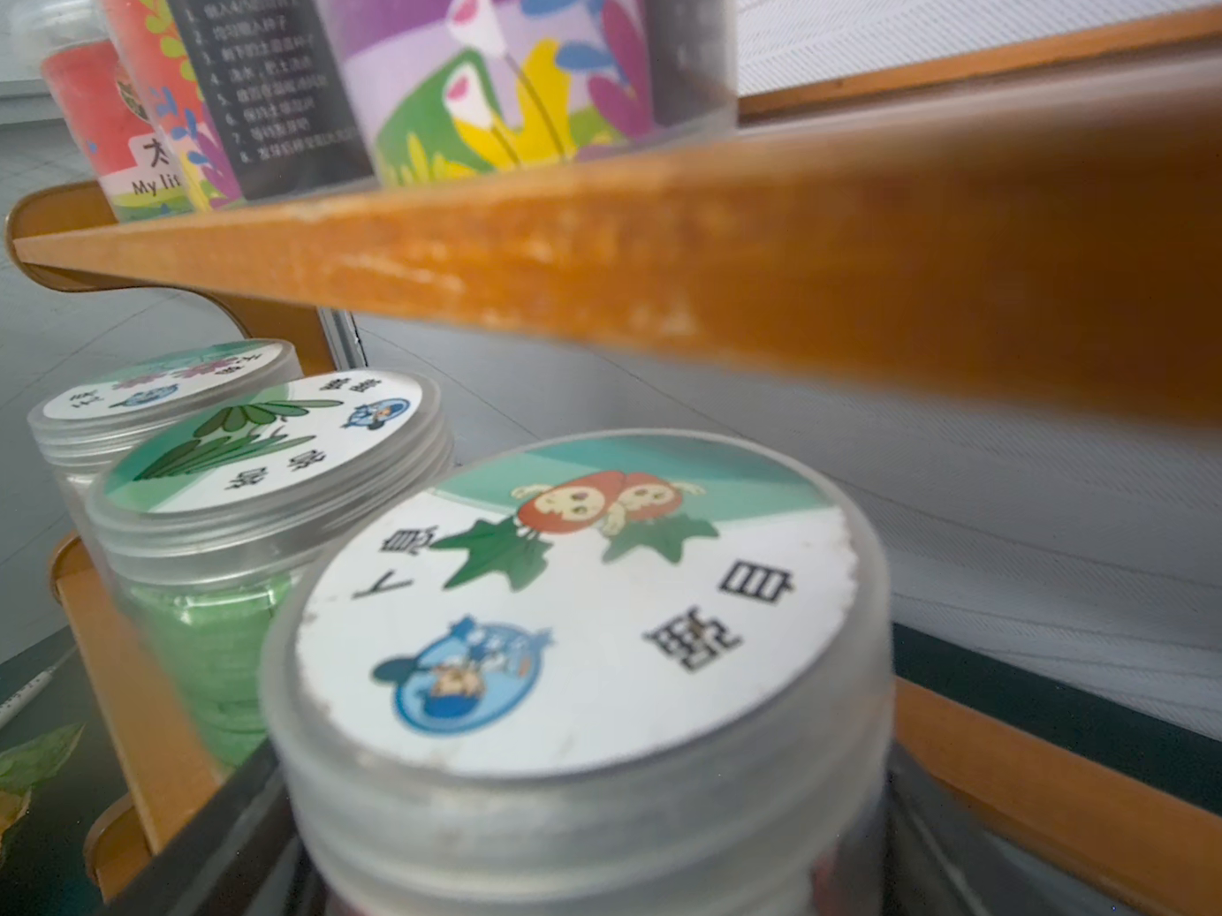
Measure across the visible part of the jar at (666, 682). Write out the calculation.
Real size ≈ 7.3 cm
Opposite edges: (261, 682), (891, 682)
Apparent size = 891 − 261 = 630 px
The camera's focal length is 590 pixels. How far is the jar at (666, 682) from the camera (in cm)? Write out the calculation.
Depth = focal length × real size / apparent size = 590 × 7.3 / 630 = 6.8 cm
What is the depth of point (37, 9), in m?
0.191
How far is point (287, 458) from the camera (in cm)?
13.8
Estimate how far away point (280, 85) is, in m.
0.136
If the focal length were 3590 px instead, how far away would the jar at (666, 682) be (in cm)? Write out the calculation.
Depth = focal length × real size / apparent size = 3590 × 7.3 / 630 = 41.6 cm
